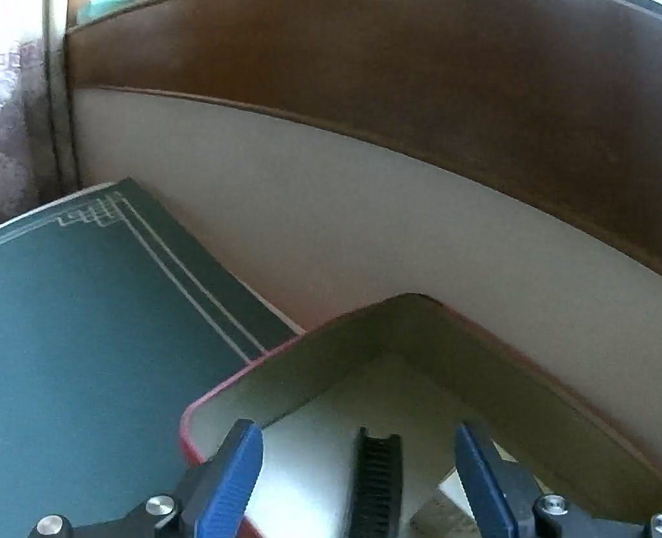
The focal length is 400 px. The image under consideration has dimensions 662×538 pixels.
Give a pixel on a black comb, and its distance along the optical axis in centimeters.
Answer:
(369, 522), 15.6 centimeters

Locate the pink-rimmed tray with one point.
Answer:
(216,396)

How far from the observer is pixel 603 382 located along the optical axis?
5.57 inches

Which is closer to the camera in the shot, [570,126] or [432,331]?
[570,126]

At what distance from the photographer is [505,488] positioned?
71 millimetres

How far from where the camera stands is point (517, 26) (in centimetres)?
11.4

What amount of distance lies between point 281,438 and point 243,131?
18.9 cm

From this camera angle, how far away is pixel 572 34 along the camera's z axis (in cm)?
10.2

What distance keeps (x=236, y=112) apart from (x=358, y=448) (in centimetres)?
21.8

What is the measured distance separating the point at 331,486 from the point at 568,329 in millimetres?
137

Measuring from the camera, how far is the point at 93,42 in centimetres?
38.2

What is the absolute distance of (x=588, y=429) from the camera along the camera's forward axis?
5.94 inches

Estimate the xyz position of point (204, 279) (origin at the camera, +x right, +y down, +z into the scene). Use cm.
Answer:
(-10.6, 0.7, 32.1)

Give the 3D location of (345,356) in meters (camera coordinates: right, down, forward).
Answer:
(0.008, 0.050, 0.223)

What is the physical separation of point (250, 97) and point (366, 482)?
0.228m

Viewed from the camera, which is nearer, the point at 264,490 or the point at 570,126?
the point at 570,126

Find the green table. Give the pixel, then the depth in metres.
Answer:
(28, 334), 0.245 metres

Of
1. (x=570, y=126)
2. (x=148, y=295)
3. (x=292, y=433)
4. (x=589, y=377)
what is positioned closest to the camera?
(x=570, y=126)

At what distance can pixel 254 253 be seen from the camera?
28.9 cm

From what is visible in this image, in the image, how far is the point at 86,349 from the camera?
244 millimetres
